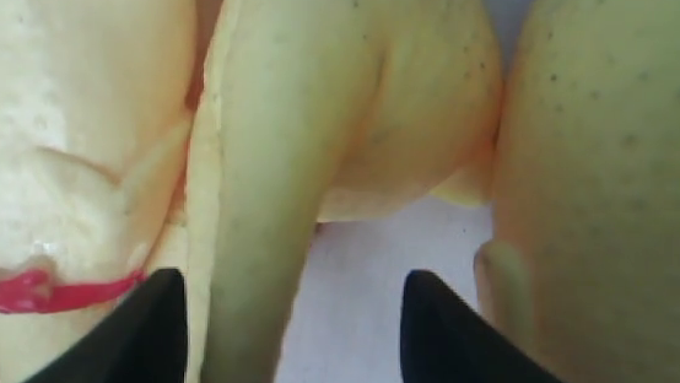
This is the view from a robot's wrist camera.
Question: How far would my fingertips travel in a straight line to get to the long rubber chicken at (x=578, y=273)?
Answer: 2.1 in.

